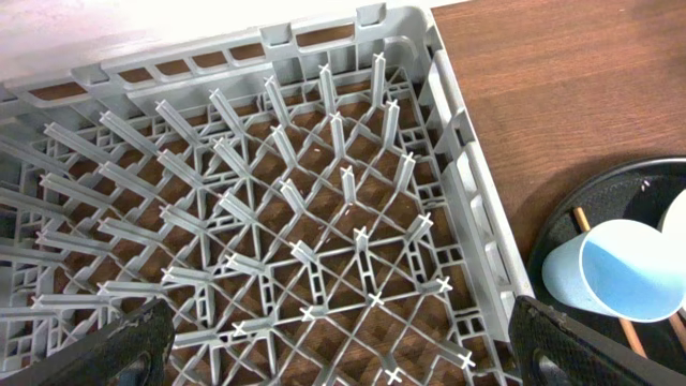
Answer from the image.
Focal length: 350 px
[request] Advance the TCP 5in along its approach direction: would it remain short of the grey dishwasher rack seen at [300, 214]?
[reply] yep
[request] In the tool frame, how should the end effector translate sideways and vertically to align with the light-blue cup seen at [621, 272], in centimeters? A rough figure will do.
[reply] Aligning the claw with the light-blue cup seen at [621, 272] in the end effector's frame takes 25cm right and 12cm down.
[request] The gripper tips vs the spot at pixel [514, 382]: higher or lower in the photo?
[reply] The gripper tips are higher in the photo.
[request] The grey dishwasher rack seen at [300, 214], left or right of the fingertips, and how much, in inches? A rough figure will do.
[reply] 2in left.
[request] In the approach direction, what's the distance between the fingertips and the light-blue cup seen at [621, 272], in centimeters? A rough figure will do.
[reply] Around 17cm forward.
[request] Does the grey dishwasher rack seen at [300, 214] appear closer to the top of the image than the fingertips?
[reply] Yep.
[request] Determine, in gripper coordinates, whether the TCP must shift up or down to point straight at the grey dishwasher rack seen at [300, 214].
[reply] For pointing at the grey dishwasher rack seen at [300, 214], the required vertical shift in gripper coordinates is down.
